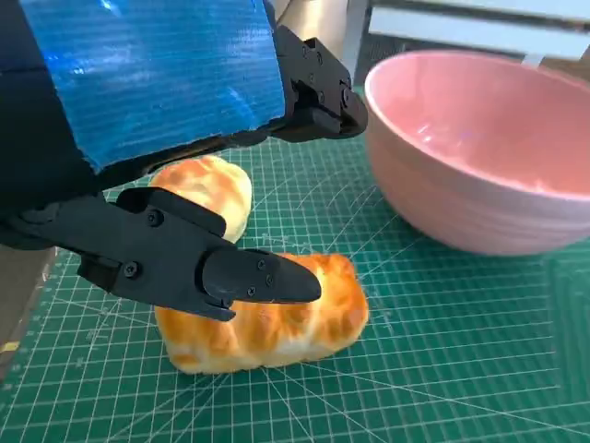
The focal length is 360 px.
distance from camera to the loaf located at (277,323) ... 17.1 centimeters.
